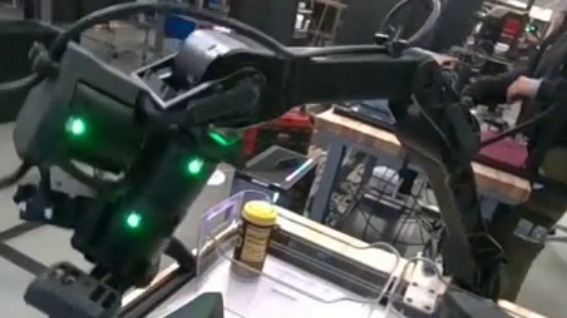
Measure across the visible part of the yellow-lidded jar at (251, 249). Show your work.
True span ≈ 11.5 cm
Endpoints: (245, 277), (262, 200)
Apparent span = √((262 - 245)² + (277 - 200)²) = 79 px
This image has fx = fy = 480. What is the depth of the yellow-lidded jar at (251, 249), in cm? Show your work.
Distance = focal length × true span / apparent span = 480 × 11.5 / 79 = 69.9 cm
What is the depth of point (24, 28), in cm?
305.7
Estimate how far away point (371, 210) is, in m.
2.841
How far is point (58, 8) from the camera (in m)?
3.973
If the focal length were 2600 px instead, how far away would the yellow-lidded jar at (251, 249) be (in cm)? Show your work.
Distance = focal length × true span / apparent span = 2600 × 11.5 / 79 = 378.5 cm
